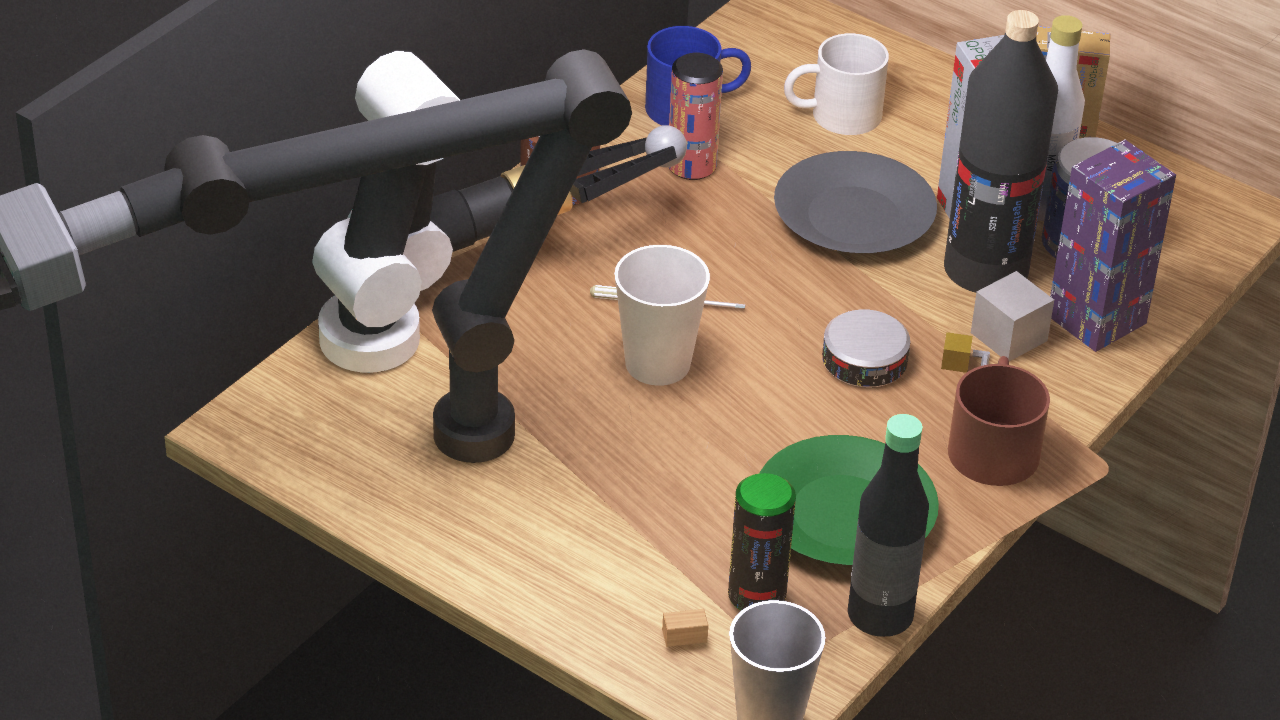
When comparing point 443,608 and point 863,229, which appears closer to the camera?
point 443,608

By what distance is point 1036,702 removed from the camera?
131.19 inches

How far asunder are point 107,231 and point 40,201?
62mm

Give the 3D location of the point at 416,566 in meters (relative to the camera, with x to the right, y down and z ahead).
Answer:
(-0.204, 0.188, 2.608)

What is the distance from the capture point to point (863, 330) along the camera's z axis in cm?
281.8

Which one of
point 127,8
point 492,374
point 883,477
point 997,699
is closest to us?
point 883,477

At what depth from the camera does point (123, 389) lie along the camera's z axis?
112.07 inches

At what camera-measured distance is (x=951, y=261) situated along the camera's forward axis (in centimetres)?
292.3

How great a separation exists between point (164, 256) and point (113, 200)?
1.243 ft

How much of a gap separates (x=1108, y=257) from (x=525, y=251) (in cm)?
59.5

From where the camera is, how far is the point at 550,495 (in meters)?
2.682

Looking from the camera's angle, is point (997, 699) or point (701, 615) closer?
point (701, 615)

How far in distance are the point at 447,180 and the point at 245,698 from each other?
64.8 cm

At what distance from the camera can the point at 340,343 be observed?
9.126 feet

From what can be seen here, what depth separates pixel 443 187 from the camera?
318.5 centimetres

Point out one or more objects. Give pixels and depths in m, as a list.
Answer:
- ball (665, 141): 2.891 m
- cube (1012, 316): 2.811 m

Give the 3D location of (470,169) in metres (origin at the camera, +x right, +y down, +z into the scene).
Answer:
(-0.191, -0.214, 3.216)

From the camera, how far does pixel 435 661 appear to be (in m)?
3.350
